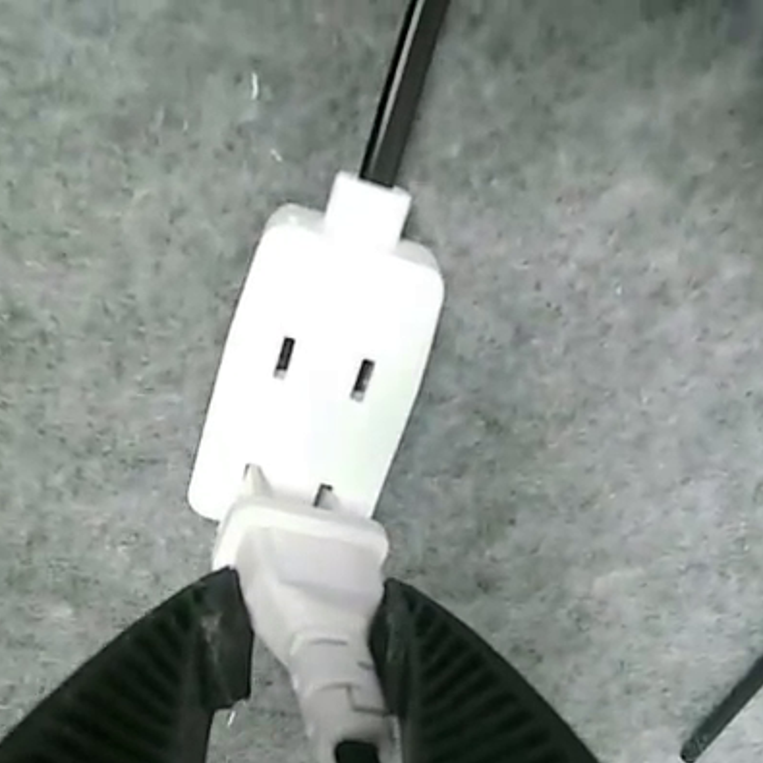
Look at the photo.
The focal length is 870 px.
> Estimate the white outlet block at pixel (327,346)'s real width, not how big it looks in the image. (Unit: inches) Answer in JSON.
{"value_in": 1.2}
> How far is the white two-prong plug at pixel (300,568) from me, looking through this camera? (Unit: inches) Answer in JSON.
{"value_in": 4.8}
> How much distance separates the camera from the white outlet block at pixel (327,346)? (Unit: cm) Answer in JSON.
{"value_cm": 12.7}
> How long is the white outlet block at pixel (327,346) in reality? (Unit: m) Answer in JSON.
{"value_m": 0.047}
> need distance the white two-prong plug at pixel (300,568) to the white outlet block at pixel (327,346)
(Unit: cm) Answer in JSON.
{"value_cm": 3.3}
